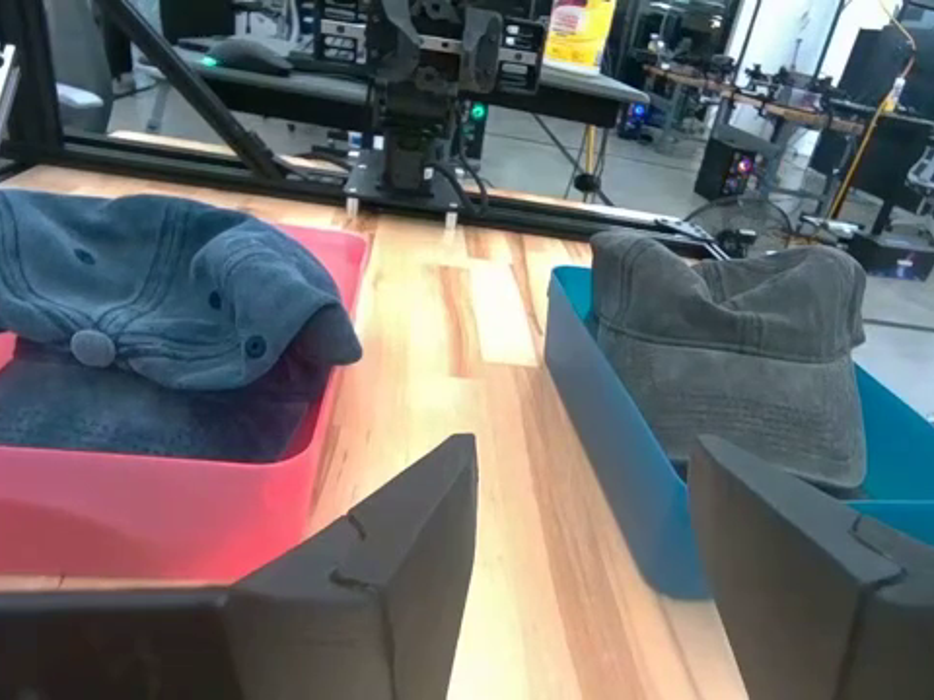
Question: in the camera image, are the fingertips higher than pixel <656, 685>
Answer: Yes.

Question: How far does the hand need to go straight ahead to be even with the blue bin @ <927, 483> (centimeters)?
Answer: It's 19.6 cm.

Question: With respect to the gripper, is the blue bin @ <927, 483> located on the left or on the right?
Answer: My answer: right.

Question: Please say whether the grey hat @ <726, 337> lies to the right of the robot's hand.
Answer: yes

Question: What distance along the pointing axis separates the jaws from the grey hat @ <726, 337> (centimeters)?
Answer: 23.3 cm along the approach axis.

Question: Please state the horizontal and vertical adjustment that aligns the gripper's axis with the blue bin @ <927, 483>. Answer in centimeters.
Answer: The alignment correction needed for the blue bin @ <927, 483> in the gripper frame is 20.3 cm right and 12.9 cm down.

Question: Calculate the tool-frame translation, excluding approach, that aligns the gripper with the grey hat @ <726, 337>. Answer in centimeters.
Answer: The gripper should go 9.7 cm right and 5.8 cm down.

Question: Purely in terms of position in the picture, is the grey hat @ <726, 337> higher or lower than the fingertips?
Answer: The grey hat @ <726, 337> is higher in the picture.

